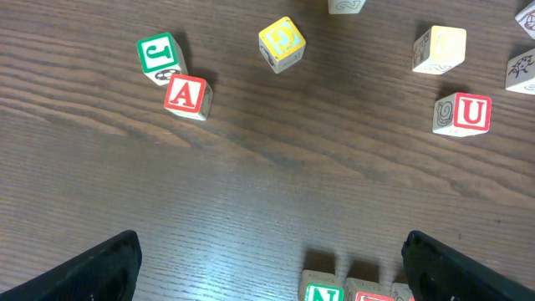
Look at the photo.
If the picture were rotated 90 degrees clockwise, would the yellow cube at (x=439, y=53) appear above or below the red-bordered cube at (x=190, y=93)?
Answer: below
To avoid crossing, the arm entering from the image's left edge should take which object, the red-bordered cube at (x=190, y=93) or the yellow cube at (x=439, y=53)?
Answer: the red-bordered cube
